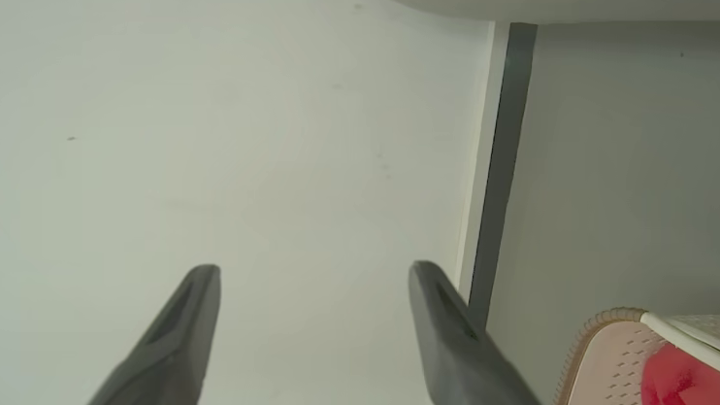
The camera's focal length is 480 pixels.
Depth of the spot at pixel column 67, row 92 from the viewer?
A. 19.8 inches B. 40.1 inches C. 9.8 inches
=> A
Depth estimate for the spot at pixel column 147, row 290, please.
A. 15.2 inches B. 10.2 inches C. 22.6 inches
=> C
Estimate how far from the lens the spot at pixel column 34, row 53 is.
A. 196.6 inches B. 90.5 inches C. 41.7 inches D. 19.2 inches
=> D
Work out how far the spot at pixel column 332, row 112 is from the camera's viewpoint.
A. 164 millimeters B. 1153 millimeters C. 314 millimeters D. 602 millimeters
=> D
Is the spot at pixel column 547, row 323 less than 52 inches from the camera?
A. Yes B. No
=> A
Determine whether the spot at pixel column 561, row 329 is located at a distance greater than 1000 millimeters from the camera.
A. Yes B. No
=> B
